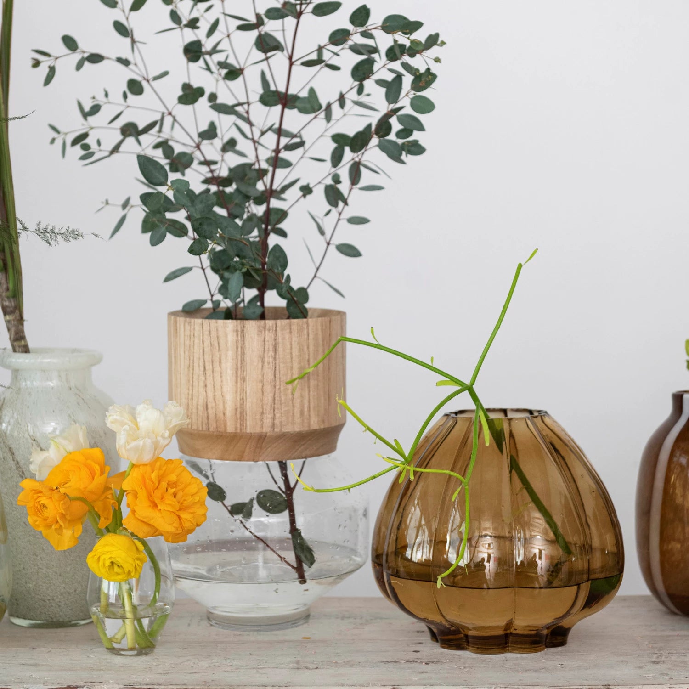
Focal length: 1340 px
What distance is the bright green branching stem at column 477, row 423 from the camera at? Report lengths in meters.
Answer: 1.020 meters.
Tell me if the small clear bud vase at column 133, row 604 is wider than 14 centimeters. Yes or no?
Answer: No.
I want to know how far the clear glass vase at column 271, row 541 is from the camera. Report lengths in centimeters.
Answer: 111.5 centimeters.
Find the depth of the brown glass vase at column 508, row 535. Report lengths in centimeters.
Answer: The camera is 100.1 centimeters from the brown glass vase at column 508, row 535.
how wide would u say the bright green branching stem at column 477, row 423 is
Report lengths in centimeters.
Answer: 22.8 centimeters, roughly.
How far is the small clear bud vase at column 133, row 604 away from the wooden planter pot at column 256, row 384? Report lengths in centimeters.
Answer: Close to 19.9 centimeters.
